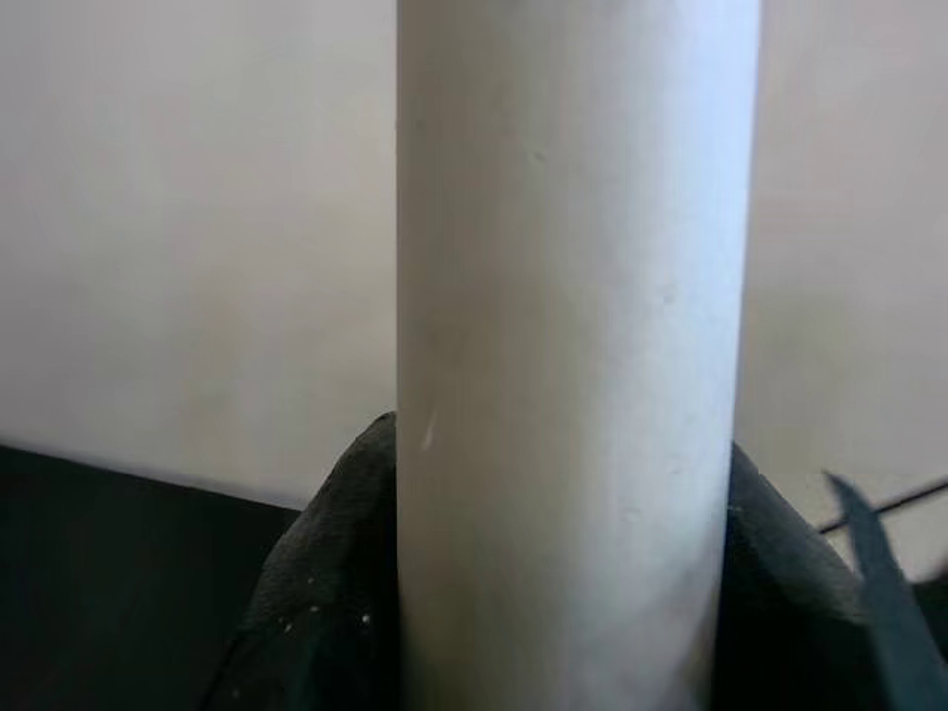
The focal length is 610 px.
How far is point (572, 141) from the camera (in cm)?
5.4
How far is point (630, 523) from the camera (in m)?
0.057
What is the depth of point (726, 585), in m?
0.064
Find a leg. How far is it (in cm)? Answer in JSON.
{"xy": [571, 356], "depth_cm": 5.5}
